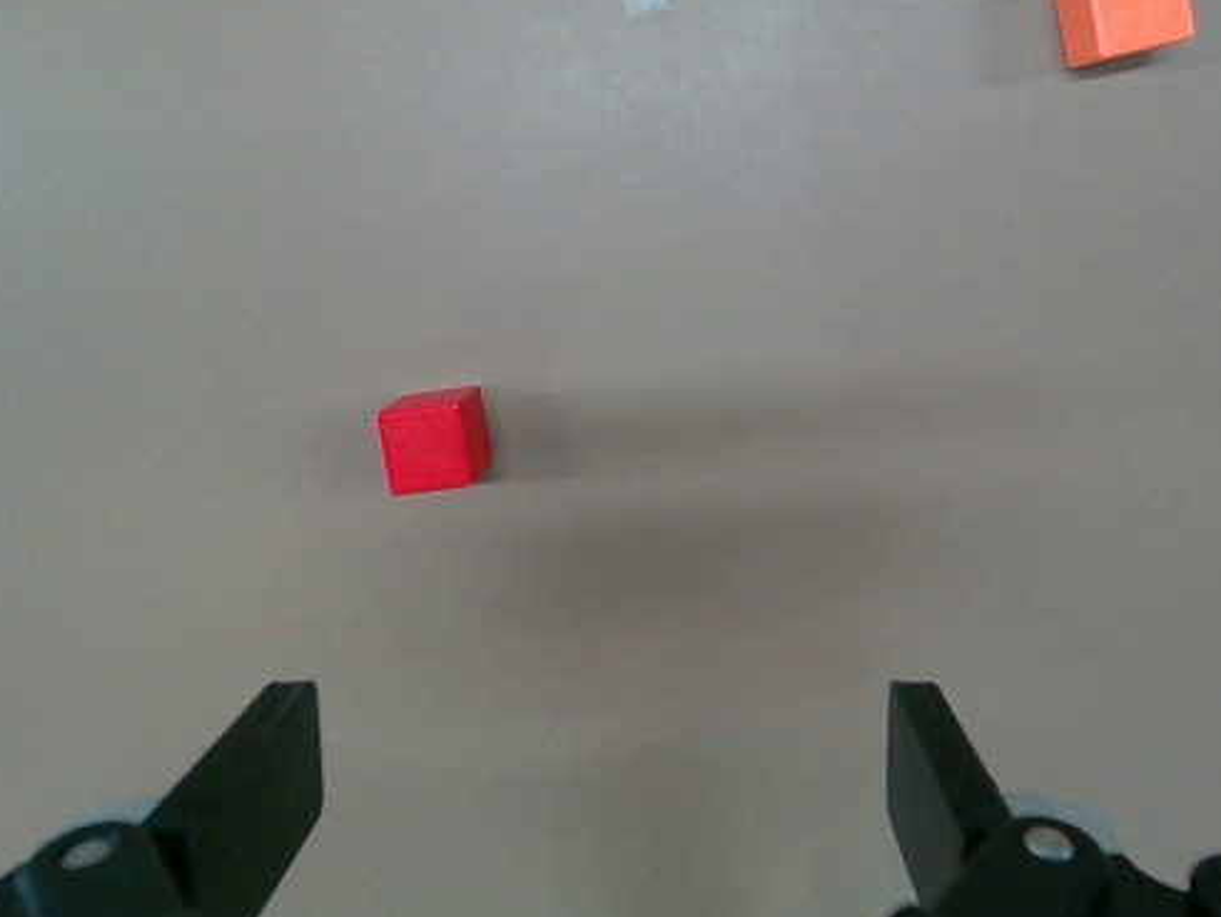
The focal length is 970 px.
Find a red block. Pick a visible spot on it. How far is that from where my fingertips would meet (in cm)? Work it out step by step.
Where the fingertips would meet: pixel (607, 705), depth ~ 16.4 cm
Red block: pixel (429, 429), depth ~ 52.4 cm
Forward = object depth - fingertip depth = 52.4 - 16.4 = 36.0 cm
Right of the fingertips ~ -11.9 cm
Down from the fingertips ~ -1.4 cm
Total distance = sqrt(forward**2 + right**2 + down**2) = sqrt(36.0**2 + (-11.9)**2 + (-1.4)**2) = 37.9 cm
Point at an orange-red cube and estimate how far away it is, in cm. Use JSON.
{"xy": [1122, 3], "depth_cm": 49.4}
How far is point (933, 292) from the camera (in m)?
0.561
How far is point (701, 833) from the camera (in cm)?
61.3
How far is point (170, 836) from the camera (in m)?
0.114
